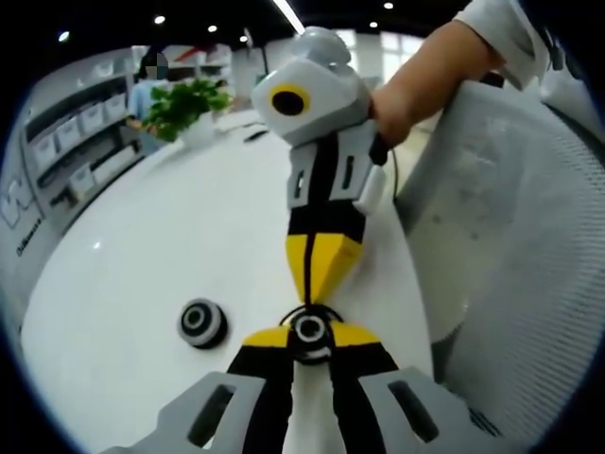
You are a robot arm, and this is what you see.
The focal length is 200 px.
| viewer distance to the spot at pixel (274, 89) | 0.107 meters |
| d(the spot at pixel (299, 259), the spot at pixel (249, 117)) | 1.161 meters |
| point-to-point distance the spot at pixel (152, 188)–the spot at pixel (274, 89) | 0.504 meters |
| farthest of the spot at pixel (249, 117) and the spot at pixel (297, 261) | the spot at pixel (249, 117) |
